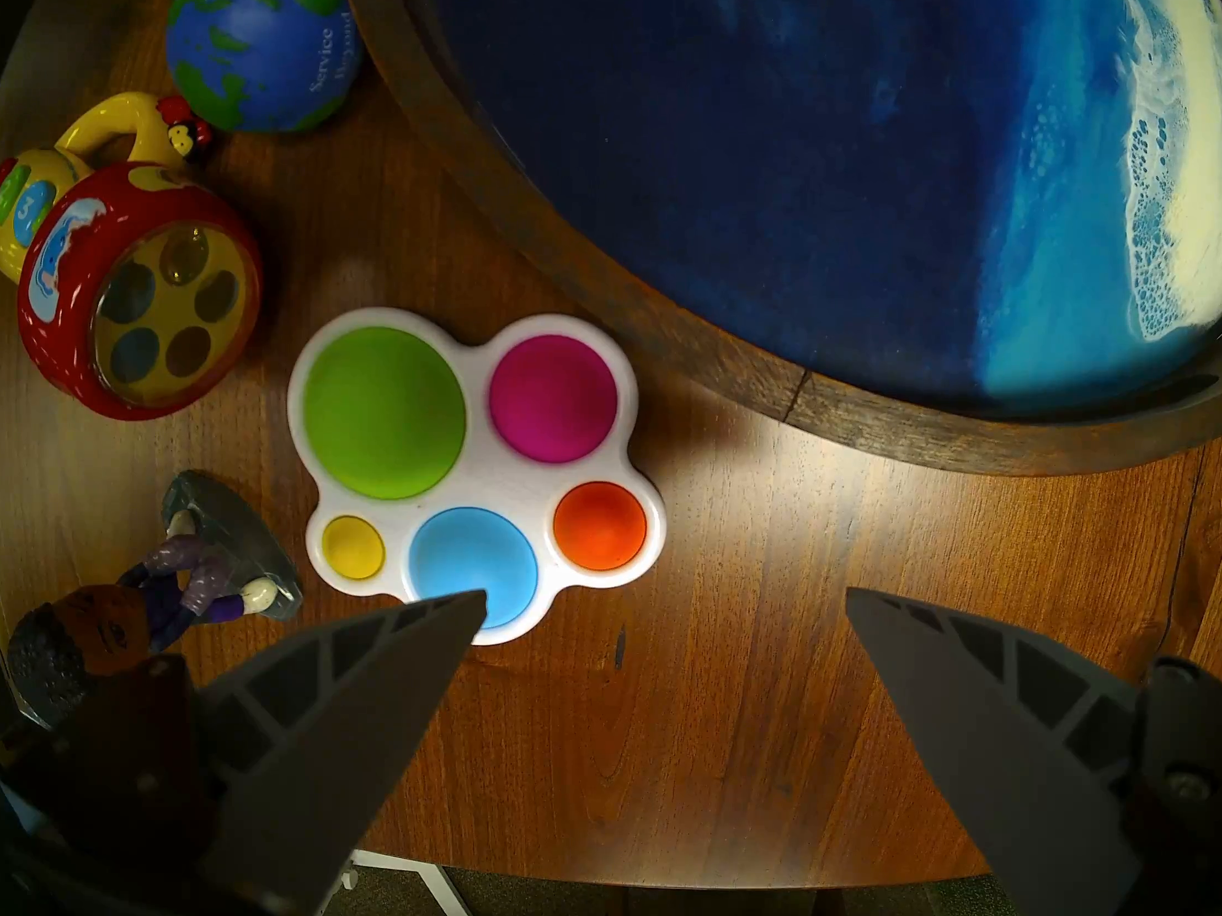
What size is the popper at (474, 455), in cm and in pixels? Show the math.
Real size ~ 11.1 cm
Endpoints: (458, 342), (502, 643)
Size in the image = sqrt((502 - 458)**2 + (643 - 342)**2) = 304 px
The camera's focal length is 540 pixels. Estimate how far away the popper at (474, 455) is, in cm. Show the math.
Distance from the camera = focal length * real size / size in the image = 540 * 11.1 / 304 = 19.7 cm
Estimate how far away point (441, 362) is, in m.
0.177
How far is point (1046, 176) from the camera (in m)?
0.160
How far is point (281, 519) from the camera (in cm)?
19.4
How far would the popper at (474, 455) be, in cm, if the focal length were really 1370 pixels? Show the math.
Distance from the camera = focal length * real size / size in the image = 1370 * 11.1 / 304 = 50.0 cm
